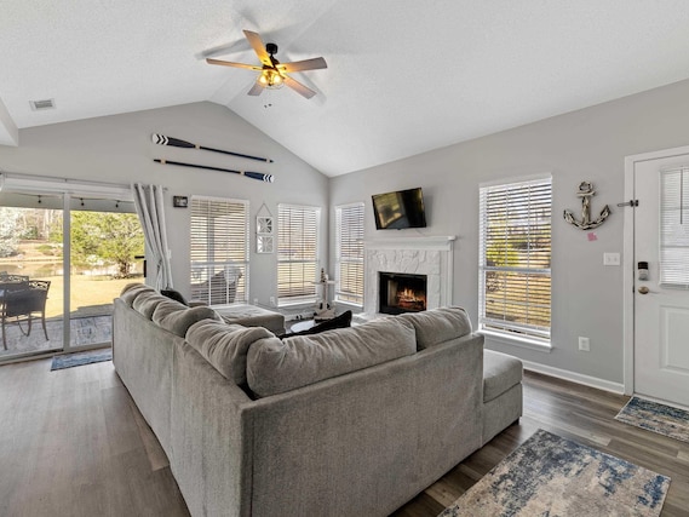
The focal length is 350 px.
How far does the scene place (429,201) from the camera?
4.70 m

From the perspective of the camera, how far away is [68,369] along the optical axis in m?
3.66

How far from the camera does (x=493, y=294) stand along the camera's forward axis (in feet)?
13.3

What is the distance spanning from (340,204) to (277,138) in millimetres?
1504

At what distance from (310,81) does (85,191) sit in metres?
3.04

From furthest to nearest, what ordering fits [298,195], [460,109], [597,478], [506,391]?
1. [298,195]
2. [460,109]
3. [506,391]
4. [597,478]

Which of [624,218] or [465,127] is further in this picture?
[465,127]

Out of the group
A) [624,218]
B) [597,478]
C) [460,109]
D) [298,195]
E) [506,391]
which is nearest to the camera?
[597,478]

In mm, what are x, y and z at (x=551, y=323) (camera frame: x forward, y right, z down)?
(3540, 2110, 666)

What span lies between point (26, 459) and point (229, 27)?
3.49 meters

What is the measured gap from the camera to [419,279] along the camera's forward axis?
4.95 metres

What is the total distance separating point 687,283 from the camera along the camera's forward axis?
277cm

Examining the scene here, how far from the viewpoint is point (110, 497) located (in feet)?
5.90

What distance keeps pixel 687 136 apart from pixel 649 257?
990 millimetres

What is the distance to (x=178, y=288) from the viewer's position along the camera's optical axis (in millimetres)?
4900

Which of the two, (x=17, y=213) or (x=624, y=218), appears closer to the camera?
(x=624, y=218)

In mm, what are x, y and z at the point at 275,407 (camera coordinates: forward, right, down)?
(1220, -240, 519)

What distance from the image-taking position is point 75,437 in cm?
235

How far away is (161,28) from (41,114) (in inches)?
78.0

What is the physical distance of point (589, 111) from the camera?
3.26 metres

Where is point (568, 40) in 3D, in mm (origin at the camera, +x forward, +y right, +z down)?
(2693, 1738, -1690)

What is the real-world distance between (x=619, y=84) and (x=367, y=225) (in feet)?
11.5
